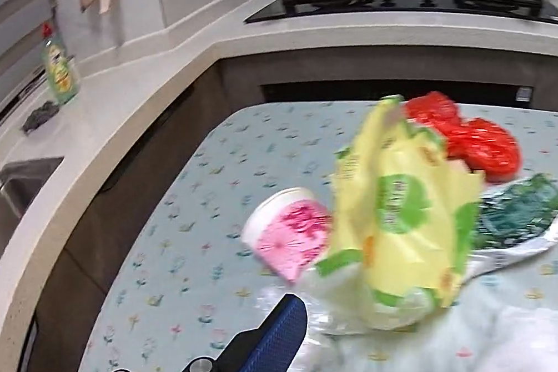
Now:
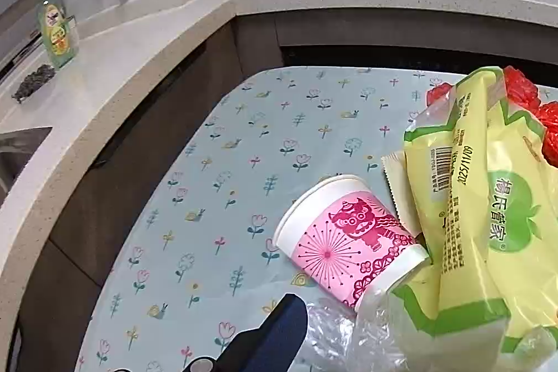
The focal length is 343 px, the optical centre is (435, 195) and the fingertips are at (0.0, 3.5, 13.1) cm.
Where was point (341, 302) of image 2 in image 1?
[289, 281]
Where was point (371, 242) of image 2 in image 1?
[310, 235]
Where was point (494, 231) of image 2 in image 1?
[388, 219]
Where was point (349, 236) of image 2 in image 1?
[295, 231]
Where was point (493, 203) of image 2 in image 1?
[390, 198]
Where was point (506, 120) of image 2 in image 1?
[410, 136]
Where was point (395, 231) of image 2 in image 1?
[329, 226]
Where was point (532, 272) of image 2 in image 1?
[419, 249]
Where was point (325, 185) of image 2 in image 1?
[279, 196]
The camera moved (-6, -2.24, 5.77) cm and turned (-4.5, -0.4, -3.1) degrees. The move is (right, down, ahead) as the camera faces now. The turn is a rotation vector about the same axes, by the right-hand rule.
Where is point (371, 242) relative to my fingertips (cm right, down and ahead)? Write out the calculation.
Match in image 1: (310, 235)
Lens distortion: too large to triangulate
Depth by eye ≈ 20.1 cm
Right of the camera ≈ -3.9 cm
Down from the camera ≈ 2.8 cm
Offset = (right, down, depth) - fingertips = (-3.9, 2.8, 20.1) - (0.0, 3.5, 13.1) = (-3.9, -0.7, 7.0) cm
Would the fingertips close on that exact spot? no
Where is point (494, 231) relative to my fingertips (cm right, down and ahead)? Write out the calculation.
Match in image 1: (388, 219)
Lens distortion: small
With the camera's turn undone = (388, 219) rotated by (4.5, 0.4, 3.1) degrees = (390, 190)
Parallax in x = 390 - 494 = -104 px
Pixels from centre = 390 - 435 = -45 px
Depth = (focal length * move right - pixels from centre * move ahead) / parallax = (343 * (-6) - (-45) * 5.77) / (-104) = (-2058 - (-259.65)) / (-104) = -1798.35 / (-104) = 17.3 cm
Right of the camera = (x - centre x) * depth / focal length = (494 - 435) * 17.3 / 343 = 3.0 cm
Down from the camera = (y - centre y) * depth / focal length = (231 - 195) * 17.3 / 343 = 1.8 cm
Offset = (right, down, depth) - fingertips = (3.0, 1.8, 17.3) - (0.0, 3.5, 13.1) = (3.0, -1.7, 4.2) cm
Would the fingertips close on that exact spot? no
